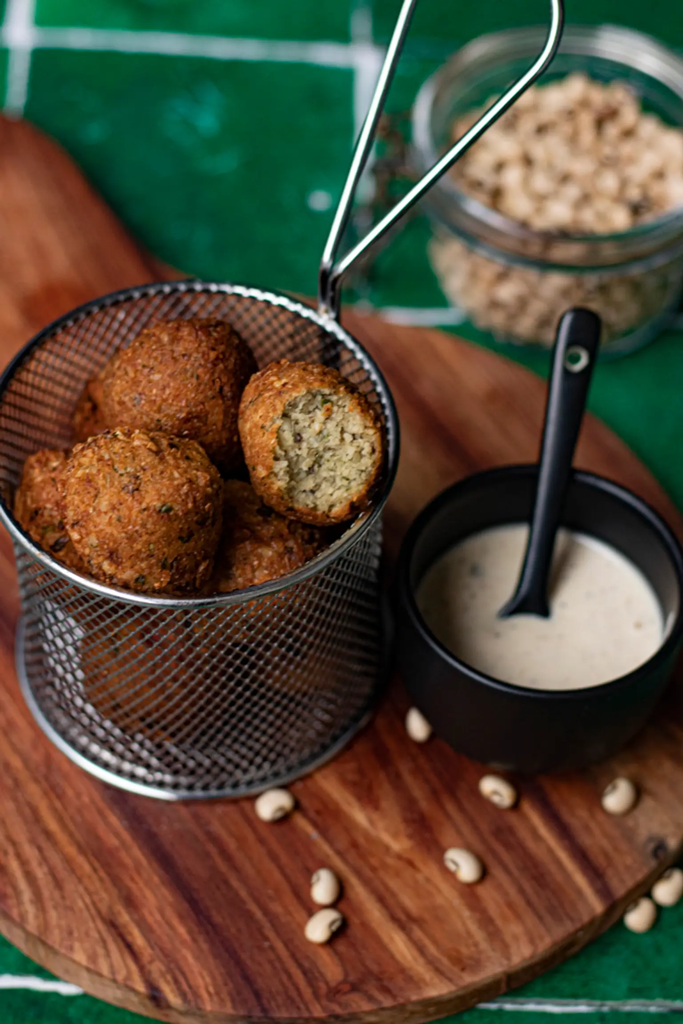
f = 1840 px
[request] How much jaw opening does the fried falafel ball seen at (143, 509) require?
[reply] 4.1 centimetres
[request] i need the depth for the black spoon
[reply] 45.9 centimetres
